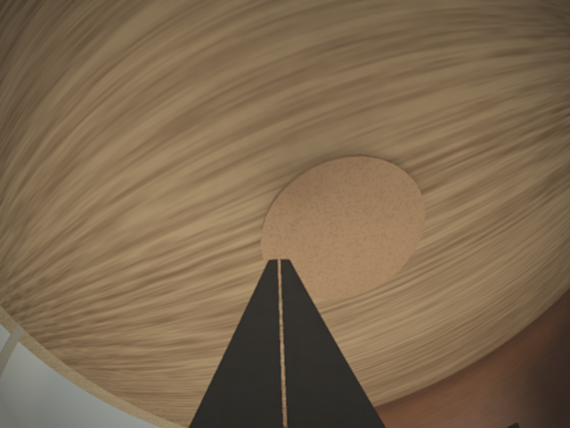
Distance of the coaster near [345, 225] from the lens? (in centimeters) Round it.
13 cm
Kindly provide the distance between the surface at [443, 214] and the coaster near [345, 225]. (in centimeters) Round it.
7 cm
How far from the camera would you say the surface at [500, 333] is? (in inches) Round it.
11 in
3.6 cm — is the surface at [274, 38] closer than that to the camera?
no
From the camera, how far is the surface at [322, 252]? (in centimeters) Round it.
13 cm
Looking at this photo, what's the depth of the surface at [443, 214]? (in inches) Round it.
5 in
